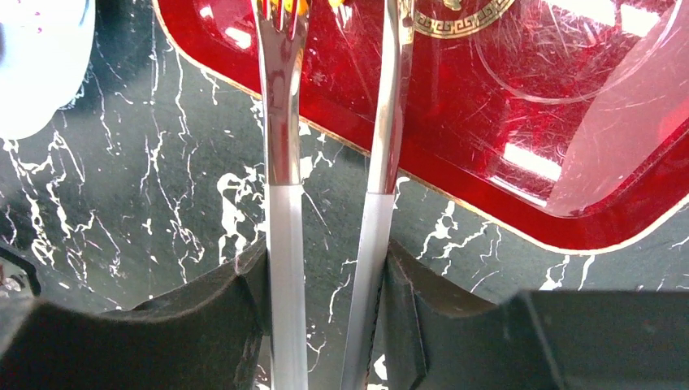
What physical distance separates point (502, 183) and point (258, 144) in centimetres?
13.4

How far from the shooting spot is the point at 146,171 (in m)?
0.248

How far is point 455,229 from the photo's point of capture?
192 mm

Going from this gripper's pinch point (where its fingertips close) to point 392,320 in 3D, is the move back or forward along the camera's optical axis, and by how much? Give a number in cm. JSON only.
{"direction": "back", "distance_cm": 5.4}

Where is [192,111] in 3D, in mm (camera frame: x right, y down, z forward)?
(-92, -52, 211)

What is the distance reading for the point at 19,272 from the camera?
38.3 centimetres

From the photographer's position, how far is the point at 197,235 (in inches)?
10.37

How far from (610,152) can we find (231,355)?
0.165 m

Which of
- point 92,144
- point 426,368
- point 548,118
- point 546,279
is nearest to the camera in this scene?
point 426,368

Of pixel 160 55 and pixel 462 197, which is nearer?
pixel 462 197

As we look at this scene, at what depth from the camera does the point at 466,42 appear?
0.479 feet

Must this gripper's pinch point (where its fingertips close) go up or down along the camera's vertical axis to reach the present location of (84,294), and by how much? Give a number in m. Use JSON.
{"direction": "down", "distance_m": 0.084}

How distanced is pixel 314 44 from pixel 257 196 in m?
0.101

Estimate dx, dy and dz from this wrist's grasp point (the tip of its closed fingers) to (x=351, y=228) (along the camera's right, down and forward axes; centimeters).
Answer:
(1.2, 0.1, 6.5)

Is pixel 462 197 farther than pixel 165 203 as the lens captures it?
No

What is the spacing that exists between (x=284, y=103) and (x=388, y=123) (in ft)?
0.115

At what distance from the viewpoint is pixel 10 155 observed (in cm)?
29.2

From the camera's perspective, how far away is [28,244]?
0.356 metres

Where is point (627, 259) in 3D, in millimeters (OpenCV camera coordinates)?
(137, 30, 169)

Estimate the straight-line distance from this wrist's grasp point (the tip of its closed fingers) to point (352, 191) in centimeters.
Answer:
5.8

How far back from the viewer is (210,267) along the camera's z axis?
10.89 inches

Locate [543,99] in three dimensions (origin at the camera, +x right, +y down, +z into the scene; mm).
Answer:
(84, -42, 147)

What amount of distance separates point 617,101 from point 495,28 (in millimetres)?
57

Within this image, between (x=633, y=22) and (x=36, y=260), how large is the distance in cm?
51.1

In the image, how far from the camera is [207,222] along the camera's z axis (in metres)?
0.253

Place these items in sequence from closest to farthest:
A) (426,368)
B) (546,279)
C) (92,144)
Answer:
1. (426,368)
2. (546,279)
3. (92,144)

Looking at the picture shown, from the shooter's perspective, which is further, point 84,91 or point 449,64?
point 84,91
